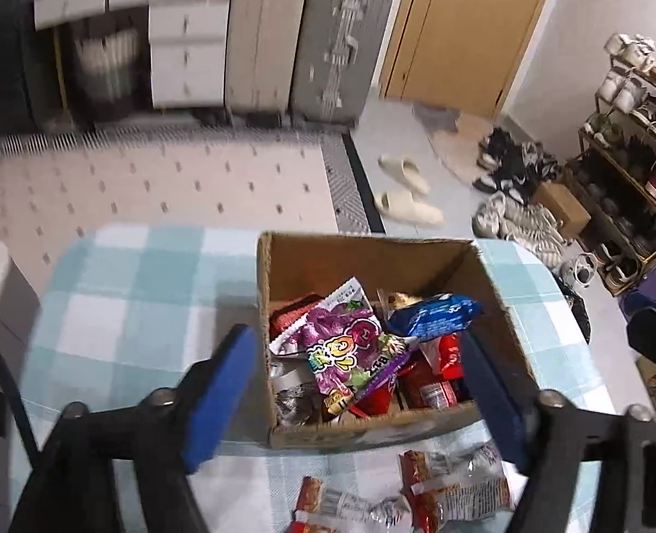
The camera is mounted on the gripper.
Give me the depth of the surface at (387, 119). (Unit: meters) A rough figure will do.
1.73 meters from the camera.

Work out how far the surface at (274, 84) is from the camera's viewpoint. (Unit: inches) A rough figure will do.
Around 52 inches.

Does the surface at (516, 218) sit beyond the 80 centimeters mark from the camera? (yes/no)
yes

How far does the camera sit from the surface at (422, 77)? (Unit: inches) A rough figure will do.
Its depth is about 73 inches.

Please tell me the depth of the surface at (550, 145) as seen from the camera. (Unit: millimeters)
1718 millimeters or so.

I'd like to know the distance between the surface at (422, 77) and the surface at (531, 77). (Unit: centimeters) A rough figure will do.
Estimated: 84 centimeters.

